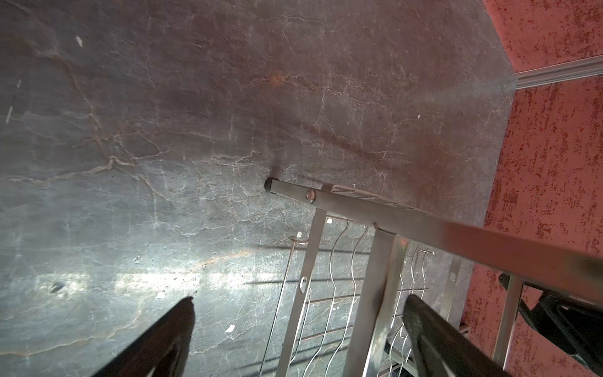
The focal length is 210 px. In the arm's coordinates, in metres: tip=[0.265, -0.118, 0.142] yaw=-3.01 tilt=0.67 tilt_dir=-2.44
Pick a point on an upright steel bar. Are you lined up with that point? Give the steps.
Upright steel bar: pixel (380, 277)
Going straight down, the gripper lands at: (223, 227)
Error right in the image ~ 0.039 m
Error up in the image ~ 0.007 m (measured in the arm's xy plane; from this camera angle, the point appears below the landing spot)
Image right, in the arm's axes = (cos(yaw), sin(yaw)) = (cos(-3.01), sin(-3.01)) = (-0.991, -0.131)
Image up, in the arm's axes = (-sin(yaw), cos(yaw)) = (0.131, -0.991)
Move = error right * image right + error up * image up = 0.039 * (-0.991, -0.131) + 0.007 * (0.131, -0.991) = (-0.038, -0.012) m
Target = tip + move = (0.265, -0.118) + (-0.038, -0.012) = (0.227, -0.130) m
Length of the move = sqrt((-0.038)**2 + (-0.012)**2) = 0.040 m
Lined up (within 0.02 m)? 0.040 >= 0.02, so no
